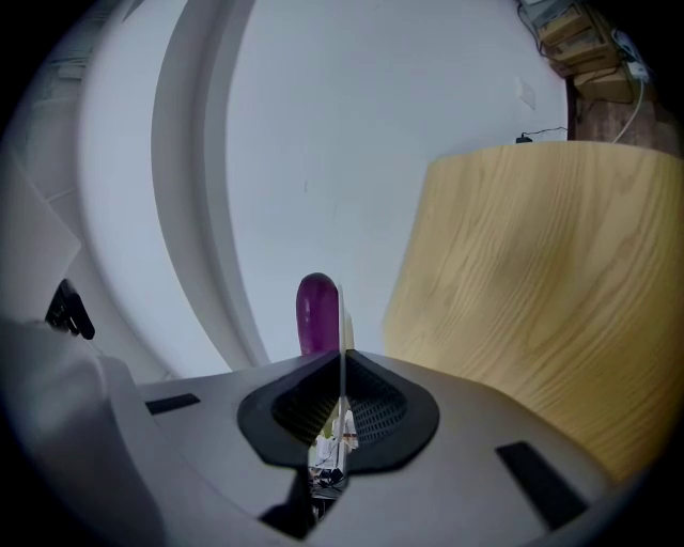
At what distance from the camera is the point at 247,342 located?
857 mm

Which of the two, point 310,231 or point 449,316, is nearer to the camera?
point 449,316

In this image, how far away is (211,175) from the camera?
1.343 ft

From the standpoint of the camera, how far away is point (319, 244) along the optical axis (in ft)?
1.686

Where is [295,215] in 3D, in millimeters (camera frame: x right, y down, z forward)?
(-147, -175, 471)

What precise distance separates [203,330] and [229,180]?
635mm

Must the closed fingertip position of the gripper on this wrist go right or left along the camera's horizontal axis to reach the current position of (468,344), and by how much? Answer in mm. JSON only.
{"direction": "right", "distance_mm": 186}

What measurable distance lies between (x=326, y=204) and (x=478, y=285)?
16.35 inches

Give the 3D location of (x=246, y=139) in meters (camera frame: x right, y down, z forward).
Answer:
(-0.289, -0.395, 0.357)

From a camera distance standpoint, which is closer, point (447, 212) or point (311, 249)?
point (447, 212)

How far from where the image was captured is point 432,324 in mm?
296

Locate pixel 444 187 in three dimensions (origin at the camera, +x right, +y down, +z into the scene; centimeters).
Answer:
(22.2, -18.7, 30.0)

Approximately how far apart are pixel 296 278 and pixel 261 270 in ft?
0.477

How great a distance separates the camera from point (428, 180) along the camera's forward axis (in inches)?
14.97

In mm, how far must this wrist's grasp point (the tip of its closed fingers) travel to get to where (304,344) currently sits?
45

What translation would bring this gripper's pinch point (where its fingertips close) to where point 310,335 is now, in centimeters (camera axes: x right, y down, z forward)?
(-2.2, 0.4, 2.9)

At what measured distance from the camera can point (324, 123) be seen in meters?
0.337

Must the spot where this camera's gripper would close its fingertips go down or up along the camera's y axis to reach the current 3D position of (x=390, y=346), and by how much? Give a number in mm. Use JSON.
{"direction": "down", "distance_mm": 207}

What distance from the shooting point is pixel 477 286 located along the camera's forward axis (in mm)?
191

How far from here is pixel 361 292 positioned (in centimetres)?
59.8

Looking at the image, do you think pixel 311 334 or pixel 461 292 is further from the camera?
pixel 461 292

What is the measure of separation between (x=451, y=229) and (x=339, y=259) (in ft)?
1.140

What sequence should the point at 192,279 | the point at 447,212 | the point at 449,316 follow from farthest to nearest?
the point at 192,279
the point at 447,212
the point at 449,316

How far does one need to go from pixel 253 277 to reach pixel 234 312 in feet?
0.979

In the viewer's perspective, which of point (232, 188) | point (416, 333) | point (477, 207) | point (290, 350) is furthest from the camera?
point (290, 350)

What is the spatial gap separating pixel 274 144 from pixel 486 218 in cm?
52.8

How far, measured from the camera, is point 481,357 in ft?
0.509
